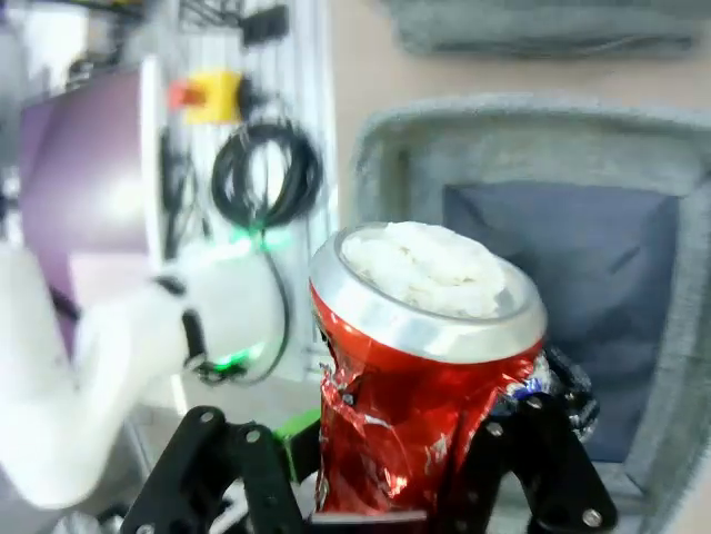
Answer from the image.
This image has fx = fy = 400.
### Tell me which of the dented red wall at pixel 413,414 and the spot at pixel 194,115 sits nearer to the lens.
Should be the dented red wall at pixel 413,414.

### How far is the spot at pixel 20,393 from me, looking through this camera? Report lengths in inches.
It's about 9 inches away.

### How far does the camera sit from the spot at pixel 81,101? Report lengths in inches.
21 inches from the camera.

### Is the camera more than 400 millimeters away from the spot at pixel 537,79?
Nope.

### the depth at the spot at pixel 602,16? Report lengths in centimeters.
15 centimeters or so.

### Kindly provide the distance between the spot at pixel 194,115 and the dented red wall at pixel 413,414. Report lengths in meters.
roughly 0.50 meters

